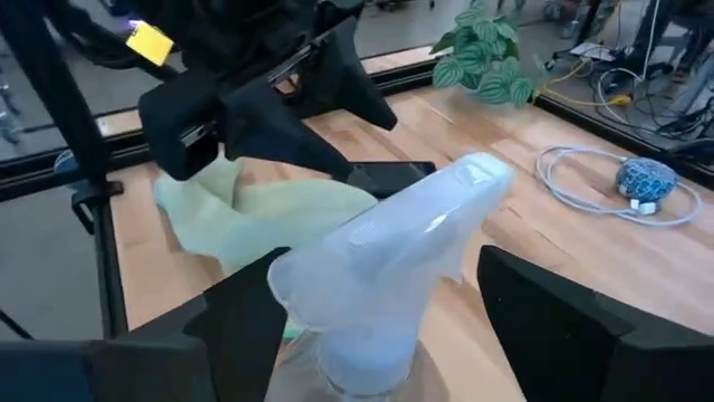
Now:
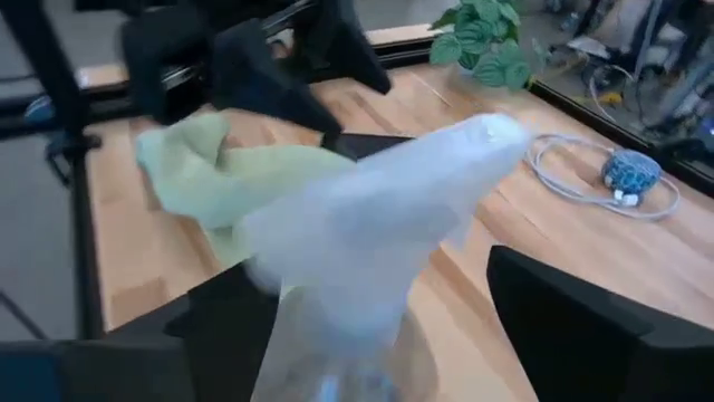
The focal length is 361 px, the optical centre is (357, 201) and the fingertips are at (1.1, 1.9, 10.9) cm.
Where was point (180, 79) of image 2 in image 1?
[196, 136]
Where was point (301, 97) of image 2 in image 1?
[312, 145]
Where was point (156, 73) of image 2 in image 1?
[174, 135]
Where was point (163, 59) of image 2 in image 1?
[179, 123]
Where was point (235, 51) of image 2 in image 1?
[247, 109]
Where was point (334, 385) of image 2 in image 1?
out of view
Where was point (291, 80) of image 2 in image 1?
[301, 130]
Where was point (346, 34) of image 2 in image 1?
[350, 76]
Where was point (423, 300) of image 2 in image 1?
[433, 319]
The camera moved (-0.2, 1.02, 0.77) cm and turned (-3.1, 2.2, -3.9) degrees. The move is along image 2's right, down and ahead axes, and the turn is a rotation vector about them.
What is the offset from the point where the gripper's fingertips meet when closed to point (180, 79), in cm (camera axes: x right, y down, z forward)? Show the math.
In image 1: (196, 136)
Lens distortion: small
With the camera's turn undone = (196, 136) rotated by (3.1, -2.2, 3.9) degrees = (183, 103)
Disparity in y = 103 - 79 = 24 px
Pixels from centre = 103 - 201 = -98 px
Depth = (focal length · move down - pixels from centre · move ahead) / disparity = (361 · 1.02 - (-98) · 0.77) / 24 = (368.22 - (-75.46)) / 24 = 443.68 / 24 = 18.5 cm
Right of the camera = (x - centre x) · depth / focal length = (180 - 357) · 18.5 / 361 = -9.1 cm
Down from the camera = (y - centre y) · depth / focal length = (79 - 201) · 18.5 / 361 = -6.3 cm
From the fingertips = (right, down, depth) - fingertips = (-9.1, -6.3, 18.5) - (1.1, 1.9, 10.9) = (-10.2, -8.2, 7.6) cm
Between the fingers? no
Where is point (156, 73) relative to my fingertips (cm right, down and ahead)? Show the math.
In image 1: (174, 135)
Lens distortion: small
With the camera's turn undone = (174, 135) rotated by (3.1, -2.2, 3.9) degrees = (160, 100)
Disparity in y = 100 - 73 = 27 px
Pixels from centre = 100 - 201 = -101 px
Depth = (focal length · move down - pixels from centre · move ahead) / disparity = (361 · 1.02 - (-101) · 0.77) / 27 = (368.22 - (-77.77)) / 27 = 445.99 / 27 = 16.5 cm
Right of the camera = (x - centre x) · depth / focal length = (156 - 357) · 16.5 / 361 = -9.2 cm
Down from the camera = (y - centre y) · depth / focal length = (73 - 201) · 16.5 / 361 = -5.9 cm
From the fingertips = (right, down, depth) - fingertips = (-9.2, -5.9, 16.5) - (1.1, 1.9, 10.9) = (-10.3, -7.8, 5.6) cm
Between the fingers? no
